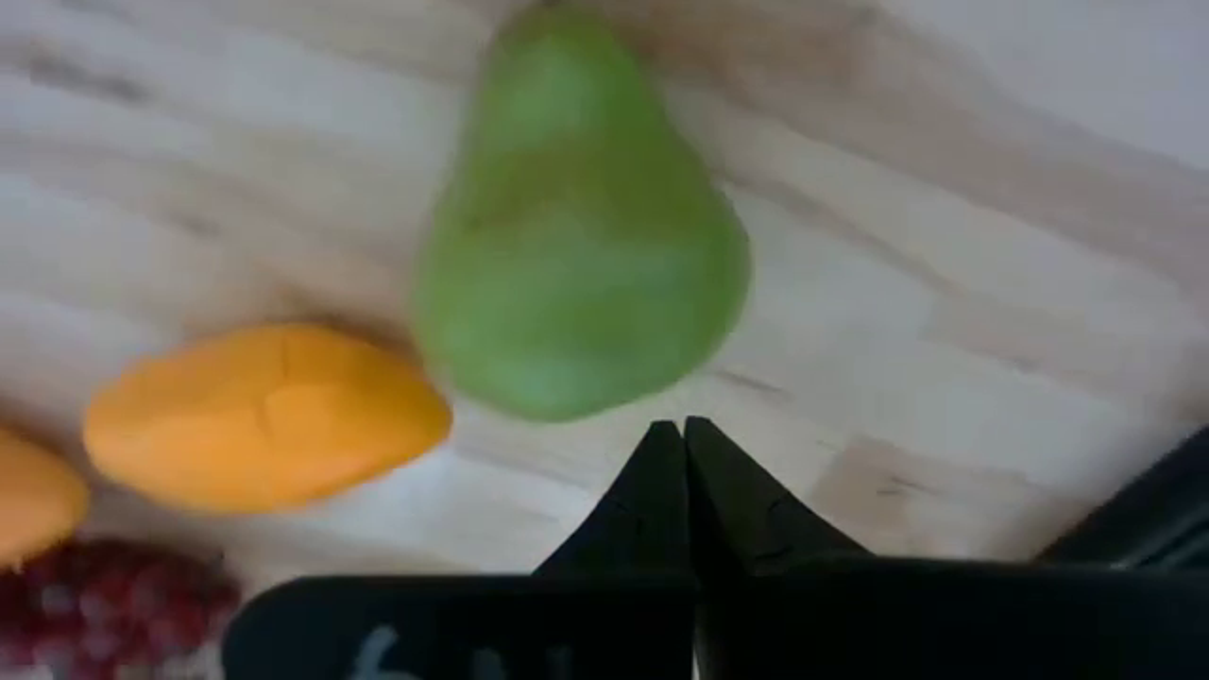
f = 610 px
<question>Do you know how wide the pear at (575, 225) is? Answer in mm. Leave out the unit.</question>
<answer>67</answer>
